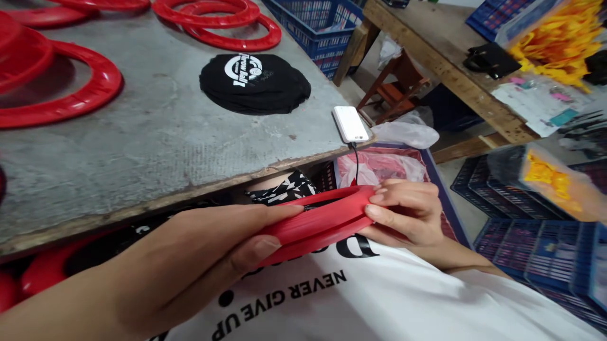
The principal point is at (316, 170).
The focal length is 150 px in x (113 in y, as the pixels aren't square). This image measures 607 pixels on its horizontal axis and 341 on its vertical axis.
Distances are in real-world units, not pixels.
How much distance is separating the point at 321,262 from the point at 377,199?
10.4cm

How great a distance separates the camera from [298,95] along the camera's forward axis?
0.40 m

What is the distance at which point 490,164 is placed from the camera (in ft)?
3.82

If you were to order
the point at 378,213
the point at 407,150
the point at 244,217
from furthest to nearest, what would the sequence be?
the point at 407,150, the point at 378,213, the point at 244,217

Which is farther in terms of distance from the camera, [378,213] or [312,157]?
[312,157]

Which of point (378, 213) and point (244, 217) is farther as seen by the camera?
point (378, 213)

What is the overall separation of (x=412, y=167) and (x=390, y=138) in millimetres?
255

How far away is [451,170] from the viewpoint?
56.13 inches

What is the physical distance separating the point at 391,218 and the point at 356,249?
78 millimetres

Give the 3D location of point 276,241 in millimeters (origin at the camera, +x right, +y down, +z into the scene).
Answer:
(-26, 61, 96)

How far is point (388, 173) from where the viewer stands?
0.90 metres

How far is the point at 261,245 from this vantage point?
94 millimetres

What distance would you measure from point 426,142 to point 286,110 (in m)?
0.72

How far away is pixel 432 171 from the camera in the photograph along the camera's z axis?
32.61 inches

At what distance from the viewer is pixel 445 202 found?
77.8 centimetres

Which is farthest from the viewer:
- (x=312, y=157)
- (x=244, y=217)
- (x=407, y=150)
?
(x=407, y=150)

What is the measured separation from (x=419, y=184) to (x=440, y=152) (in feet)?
3.79

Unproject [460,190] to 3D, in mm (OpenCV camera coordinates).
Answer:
(1239, 237, 1293)

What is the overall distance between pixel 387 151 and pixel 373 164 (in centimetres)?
14.7

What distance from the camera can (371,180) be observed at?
80.5 cm

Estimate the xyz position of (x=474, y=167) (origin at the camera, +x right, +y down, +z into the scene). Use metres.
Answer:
(1.396, -0.030, 1.326)

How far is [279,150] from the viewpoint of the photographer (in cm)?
35.6
